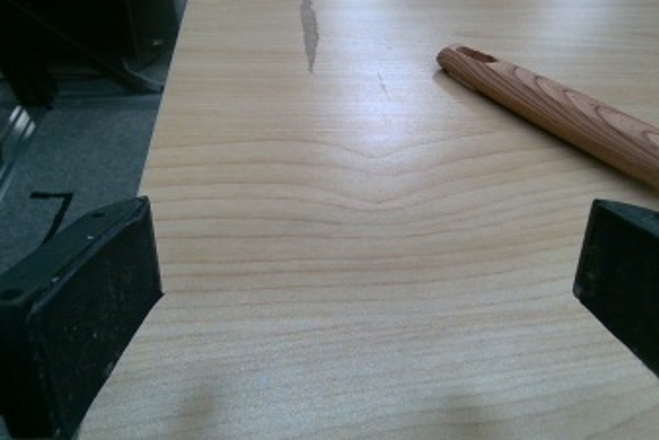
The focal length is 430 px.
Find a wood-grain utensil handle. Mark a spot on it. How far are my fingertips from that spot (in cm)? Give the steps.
Where the fingertips would meet: at (360, 213), depth ~ 11.2 cm
Wood-grain utensil handle: at (622, 141), depth ~ 16.4 cm
Ahead = object depth - fingertip depth = 16.4 - 11.2 = 5.2 cm
Right of the fingertips ~ 10.7 cm
Down from the fingertips ~ -2.7 cm
Total distance = sqrt(ahead**2 + right**2 + down**2) = sqrt(5.2**2 + 10.7**2 + (-2.7)**2) = 12.2 cm
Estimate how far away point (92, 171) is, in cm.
107.8
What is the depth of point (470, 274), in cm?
14.0
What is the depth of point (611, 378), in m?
0.118
